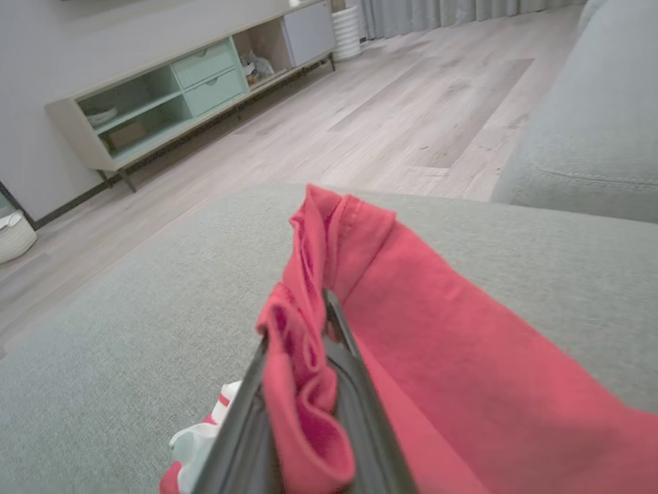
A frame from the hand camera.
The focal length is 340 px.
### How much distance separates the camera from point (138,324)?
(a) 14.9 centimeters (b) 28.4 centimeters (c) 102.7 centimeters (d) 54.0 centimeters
b

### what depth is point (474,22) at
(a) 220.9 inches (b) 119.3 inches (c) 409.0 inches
b

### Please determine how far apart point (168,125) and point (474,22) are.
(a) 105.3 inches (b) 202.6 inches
a

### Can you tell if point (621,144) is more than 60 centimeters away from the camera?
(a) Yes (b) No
b

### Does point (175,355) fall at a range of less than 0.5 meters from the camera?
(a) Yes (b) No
a

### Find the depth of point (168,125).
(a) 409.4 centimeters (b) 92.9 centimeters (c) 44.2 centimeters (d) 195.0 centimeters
d

